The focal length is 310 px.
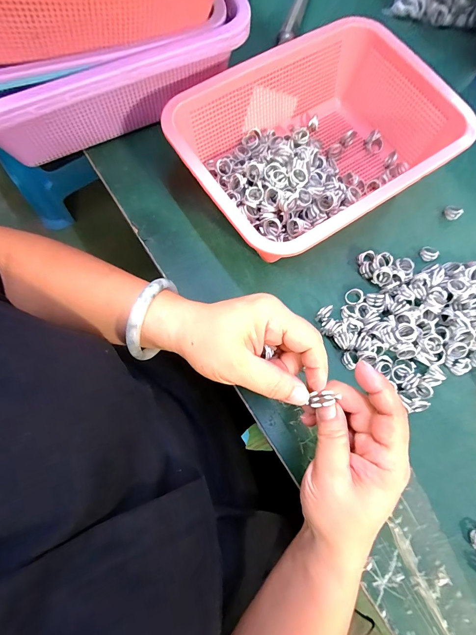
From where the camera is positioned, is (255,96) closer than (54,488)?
No

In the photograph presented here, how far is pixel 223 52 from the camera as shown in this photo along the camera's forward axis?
325mm

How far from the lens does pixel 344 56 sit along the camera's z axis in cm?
36.4

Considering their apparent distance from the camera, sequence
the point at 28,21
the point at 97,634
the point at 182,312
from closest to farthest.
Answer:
the point at 97,634 < the point at 182,312 < the point at 28,21

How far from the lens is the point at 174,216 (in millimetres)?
353

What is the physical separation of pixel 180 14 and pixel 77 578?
0.43 metres

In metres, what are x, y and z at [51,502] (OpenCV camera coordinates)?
(-0.090, 0.090, 0.148)

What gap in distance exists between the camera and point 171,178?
1.203ft

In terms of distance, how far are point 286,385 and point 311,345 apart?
31mm

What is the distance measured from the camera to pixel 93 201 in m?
1.13

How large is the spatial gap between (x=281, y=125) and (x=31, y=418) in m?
0.40

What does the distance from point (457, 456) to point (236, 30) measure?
17.88 inches

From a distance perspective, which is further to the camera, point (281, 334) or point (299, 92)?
point (299, 92)

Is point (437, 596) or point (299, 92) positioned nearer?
point (437, 596)

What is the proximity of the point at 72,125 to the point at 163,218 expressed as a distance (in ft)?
0.38

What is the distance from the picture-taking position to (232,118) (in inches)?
13.65

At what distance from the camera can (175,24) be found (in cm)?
31.0

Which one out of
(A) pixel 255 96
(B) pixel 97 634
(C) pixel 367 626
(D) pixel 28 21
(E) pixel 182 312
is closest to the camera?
(B) pixel 97 634

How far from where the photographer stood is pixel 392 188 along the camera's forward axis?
0.28m

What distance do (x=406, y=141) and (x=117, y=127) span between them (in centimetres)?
32.5

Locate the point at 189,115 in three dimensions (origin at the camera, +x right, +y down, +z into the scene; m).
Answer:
(-0.047, -0.196, 0.316)

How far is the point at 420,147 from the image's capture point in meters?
0.35

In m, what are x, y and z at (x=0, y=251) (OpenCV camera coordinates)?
(-0.190, -0.052, 0.258)
